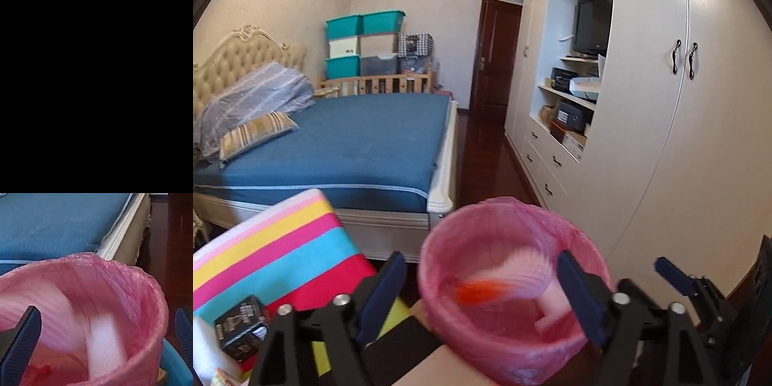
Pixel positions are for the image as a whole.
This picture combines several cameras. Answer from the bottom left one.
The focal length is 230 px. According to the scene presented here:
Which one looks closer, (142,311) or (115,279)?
(142,311)

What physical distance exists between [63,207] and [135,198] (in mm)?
729

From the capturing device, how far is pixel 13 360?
8.4cm

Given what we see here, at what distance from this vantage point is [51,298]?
34.0 cm

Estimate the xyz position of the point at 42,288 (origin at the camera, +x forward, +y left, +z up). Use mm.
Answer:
(338, 81, 0)

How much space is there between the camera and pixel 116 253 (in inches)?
37.16

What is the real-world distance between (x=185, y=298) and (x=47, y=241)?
1.010 m

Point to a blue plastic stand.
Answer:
(177, 378)

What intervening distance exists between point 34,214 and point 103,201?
411 mm

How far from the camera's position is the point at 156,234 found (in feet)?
7.781

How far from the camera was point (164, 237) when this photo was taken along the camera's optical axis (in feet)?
7.572

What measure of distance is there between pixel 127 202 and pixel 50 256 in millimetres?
818

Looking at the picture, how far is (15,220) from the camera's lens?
1138mm

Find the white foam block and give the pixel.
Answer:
[106,345]

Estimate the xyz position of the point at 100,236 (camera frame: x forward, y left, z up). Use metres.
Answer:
(0.924, -0.014, 0.216)

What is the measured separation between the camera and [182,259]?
73.34 inches

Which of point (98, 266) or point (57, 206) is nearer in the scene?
point (98, 266)

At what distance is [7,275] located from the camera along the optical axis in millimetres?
313

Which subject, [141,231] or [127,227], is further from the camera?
[141,231]
